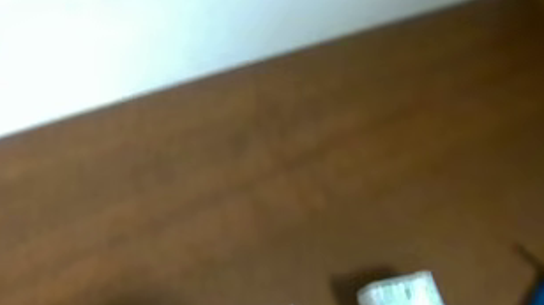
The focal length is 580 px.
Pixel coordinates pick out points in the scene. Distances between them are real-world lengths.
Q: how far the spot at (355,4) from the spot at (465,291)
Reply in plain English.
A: The spot at (355,4) and the spot at (465,291) are 271 mm apart.
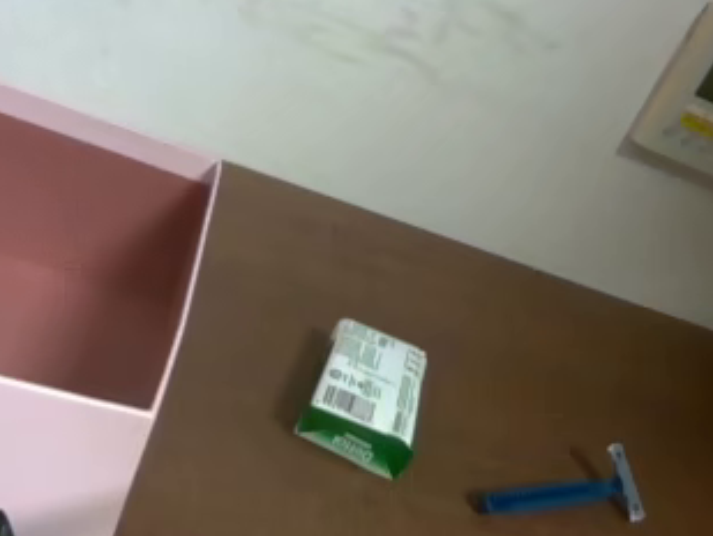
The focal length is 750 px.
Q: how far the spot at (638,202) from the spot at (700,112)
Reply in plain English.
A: The spot at (638,202) and the spot at (700,112) are 92 mm apart.
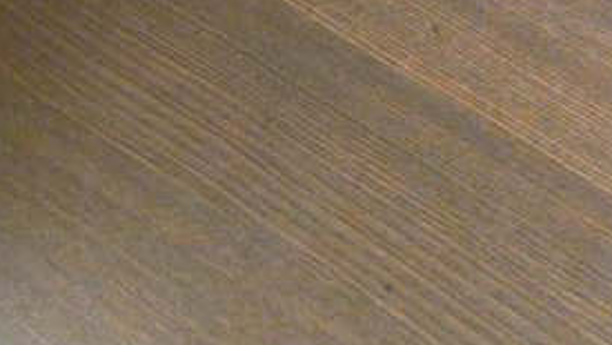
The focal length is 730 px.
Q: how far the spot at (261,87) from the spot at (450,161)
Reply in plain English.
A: The spot at (261,87) and the spot at (450,161) are 101 mm apart.
